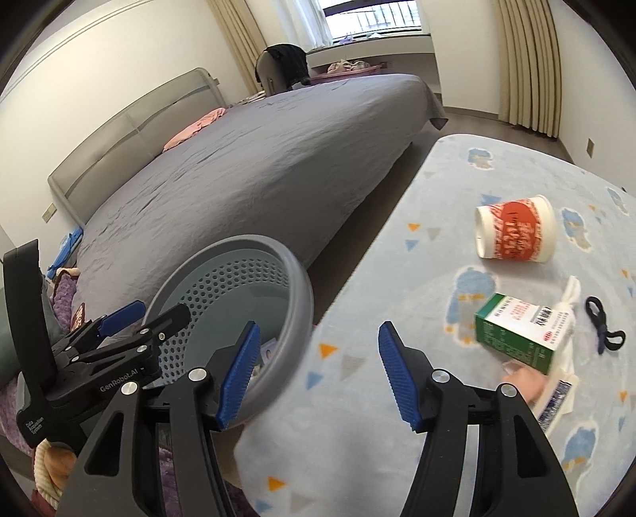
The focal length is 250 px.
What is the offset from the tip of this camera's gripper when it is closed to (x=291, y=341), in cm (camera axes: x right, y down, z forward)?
(-2.6, 2.5, 8.1)

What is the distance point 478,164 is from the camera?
321 millimetres

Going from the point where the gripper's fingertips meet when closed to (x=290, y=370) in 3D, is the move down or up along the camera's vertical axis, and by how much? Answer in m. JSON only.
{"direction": "down", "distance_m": 0.051}

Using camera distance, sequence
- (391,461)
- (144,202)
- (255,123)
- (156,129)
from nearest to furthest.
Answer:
(391,461) → (144,202) → (255,123) → (156,129)

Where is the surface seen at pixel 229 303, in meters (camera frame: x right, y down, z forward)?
(-0.160, 0.056, 0.412)

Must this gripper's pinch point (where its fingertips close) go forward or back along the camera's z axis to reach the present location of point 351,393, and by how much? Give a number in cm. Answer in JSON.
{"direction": "forward", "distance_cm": 5.3}

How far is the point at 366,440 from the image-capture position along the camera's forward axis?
153 mm

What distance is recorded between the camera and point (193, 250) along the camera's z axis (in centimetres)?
40.8

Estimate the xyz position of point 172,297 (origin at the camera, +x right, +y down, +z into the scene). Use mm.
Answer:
(-235, 41, 341)

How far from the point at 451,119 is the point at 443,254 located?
1.978m

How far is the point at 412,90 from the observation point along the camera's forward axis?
82.5cm

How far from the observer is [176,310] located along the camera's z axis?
162mm

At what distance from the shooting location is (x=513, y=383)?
0.119 metres

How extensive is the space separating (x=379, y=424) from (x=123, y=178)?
2446 millimetres

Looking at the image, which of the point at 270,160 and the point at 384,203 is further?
the point at 384,203

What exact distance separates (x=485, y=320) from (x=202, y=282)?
1.273 ft

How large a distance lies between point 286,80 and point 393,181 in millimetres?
1543

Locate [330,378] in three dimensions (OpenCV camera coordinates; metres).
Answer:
(0.009, 0.091, 0.195)

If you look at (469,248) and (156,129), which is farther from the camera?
(156,129)

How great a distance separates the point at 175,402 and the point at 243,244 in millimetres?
297

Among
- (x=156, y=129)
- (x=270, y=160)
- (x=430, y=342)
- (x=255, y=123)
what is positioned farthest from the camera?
(x=156, y=129)

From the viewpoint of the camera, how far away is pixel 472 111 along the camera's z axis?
1.439m

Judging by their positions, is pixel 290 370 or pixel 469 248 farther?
pixel 469 248

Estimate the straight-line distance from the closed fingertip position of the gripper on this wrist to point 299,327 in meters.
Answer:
0.094

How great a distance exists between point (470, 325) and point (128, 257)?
24.90 inches

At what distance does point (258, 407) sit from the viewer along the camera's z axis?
18.7 centimetres

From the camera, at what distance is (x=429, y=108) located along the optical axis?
0.978 meters
